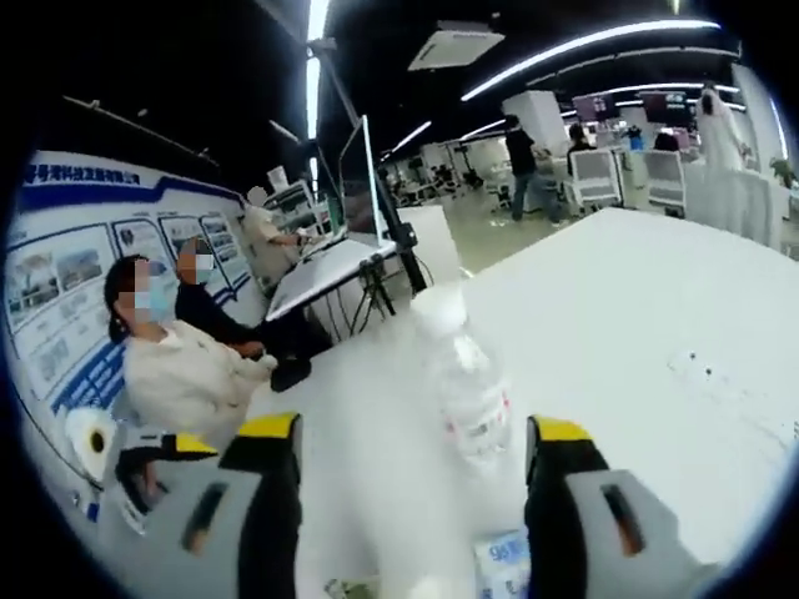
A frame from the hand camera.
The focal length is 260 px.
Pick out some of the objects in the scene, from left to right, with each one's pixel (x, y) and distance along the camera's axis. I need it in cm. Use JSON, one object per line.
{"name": "white desk", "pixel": [332, 267], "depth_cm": 50.5}
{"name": "black monitor", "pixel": [361, 215], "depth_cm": 52.9}
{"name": "clear plastic bottle", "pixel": [468, 383], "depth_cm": 15.7}
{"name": "white office chair", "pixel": [498, 184], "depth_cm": 410.5}
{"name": "white office chair", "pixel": [596, 184], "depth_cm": 190.7}

